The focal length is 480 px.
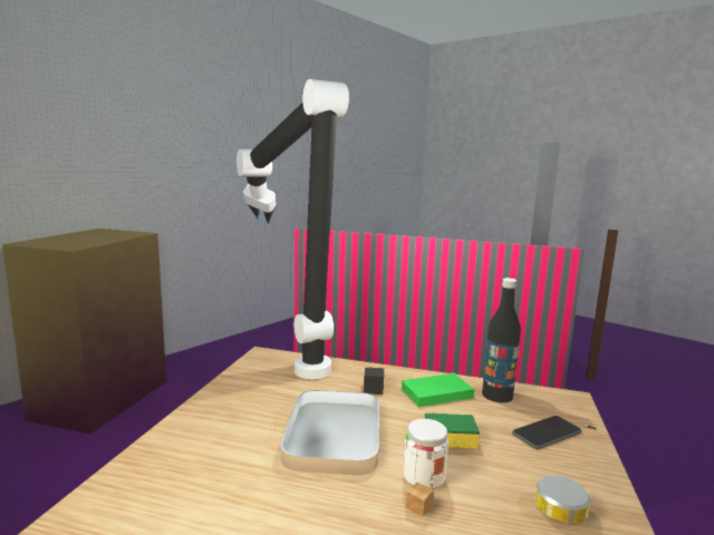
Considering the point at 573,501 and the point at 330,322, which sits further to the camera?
the point at 330,322

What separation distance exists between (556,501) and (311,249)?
0.729m

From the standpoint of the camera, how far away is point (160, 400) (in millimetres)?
2610

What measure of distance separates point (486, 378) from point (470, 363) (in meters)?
0.496

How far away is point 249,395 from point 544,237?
73.40 inches

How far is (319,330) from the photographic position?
1238 millimetres

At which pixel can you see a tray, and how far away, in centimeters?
[333, 434], 100.6 centimeters

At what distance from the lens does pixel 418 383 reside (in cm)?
119.6

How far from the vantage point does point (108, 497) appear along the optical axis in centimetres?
80.3

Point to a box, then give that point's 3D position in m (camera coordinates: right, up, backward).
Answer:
[437, 389], at (0.198, -0.299, -1.170)

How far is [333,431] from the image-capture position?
1.014 metres

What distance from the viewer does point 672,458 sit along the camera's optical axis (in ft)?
7.359

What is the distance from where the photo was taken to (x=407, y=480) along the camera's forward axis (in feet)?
2.825

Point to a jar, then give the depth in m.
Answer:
[425, 453], 0.829 m

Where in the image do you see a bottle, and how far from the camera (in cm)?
(502, 348), 113.8 cm

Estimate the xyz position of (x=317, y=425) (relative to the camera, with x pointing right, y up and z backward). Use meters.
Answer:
(-0.086, -0.342, -1.037)

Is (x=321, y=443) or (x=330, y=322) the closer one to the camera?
(x=321, y=443)

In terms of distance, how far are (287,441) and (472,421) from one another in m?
0.386

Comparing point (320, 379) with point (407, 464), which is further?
point (320, 379)

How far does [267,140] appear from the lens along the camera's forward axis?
124.6 centimetres

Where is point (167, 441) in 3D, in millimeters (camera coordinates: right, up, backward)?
(-381, -352, -964)
